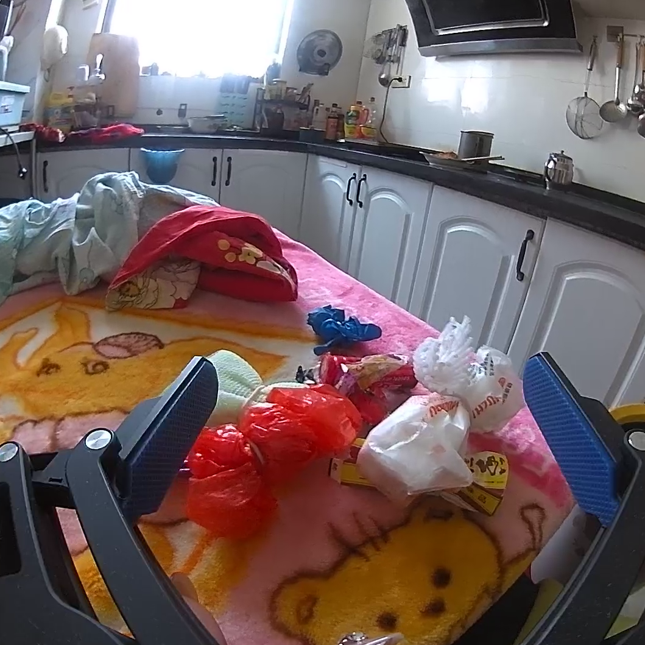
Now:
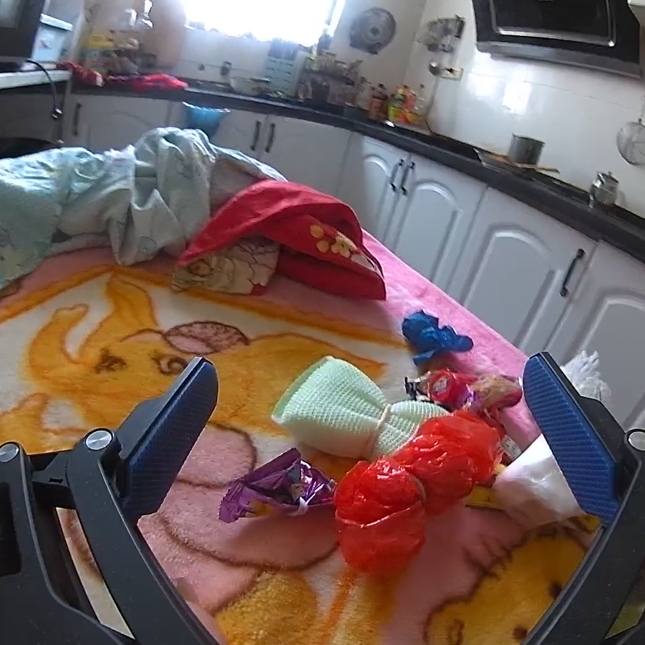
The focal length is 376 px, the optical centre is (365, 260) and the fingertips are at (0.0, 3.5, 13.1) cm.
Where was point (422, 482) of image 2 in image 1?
[257, 446]
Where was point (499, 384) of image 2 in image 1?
[378, 361]
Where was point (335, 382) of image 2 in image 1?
[218, 369]
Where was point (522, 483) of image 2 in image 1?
[371, 454]
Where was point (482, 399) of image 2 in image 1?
[356, 377]
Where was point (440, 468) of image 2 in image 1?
[270, 432]
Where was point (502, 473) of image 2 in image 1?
[362, 446]
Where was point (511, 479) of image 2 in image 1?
[365, 451]
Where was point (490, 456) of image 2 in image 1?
[334, 425]
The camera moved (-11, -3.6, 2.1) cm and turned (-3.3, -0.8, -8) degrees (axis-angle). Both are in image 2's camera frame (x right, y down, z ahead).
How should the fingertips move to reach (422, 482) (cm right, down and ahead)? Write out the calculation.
Same point in image 1: (257, 446)
Lens distortion: too large to triangulate
Estimated depth: about 18.7 cm
Right of the camera: about 3.3 cm
Down from the camera: about 12.8 cm
Offset = (right, down, depth) - fingertips = (3.3, 12.8, 18.7) - (0.0, 3.5, 13.1) = (3.3, 9.3, 5.6) cm
Would closing now pinch that exact spot? no
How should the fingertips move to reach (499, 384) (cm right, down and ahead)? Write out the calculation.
Same point in image 1: (378, 361)
Lens distortion: too large to triangulate
Estimated depth: about 29.4 cm
Right of the camera: about 11.4 cm
Down from the camera: about 10.5 cm
Offset = (right, down, depth) - fingertips = (11.4, 10.5, 29.4) - (0.0, 3.5, 13.1) = (11.4, 7.0, 16.3) cm
Would closing now pinch that exact spot? no
